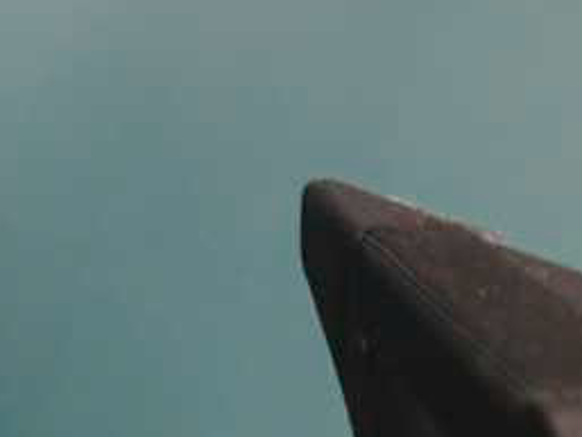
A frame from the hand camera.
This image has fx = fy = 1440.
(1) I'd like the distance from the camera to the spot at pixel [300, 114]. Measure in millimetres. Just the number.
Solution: 245
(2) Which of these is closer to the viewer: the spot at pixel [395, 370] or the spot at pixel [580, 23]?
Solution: spot at pixel [395, 370]
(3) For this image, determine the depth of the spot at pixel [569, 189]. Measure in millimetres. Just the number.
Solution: 247
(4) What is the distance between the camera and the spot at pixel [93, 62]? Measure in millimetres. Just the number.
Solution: 243
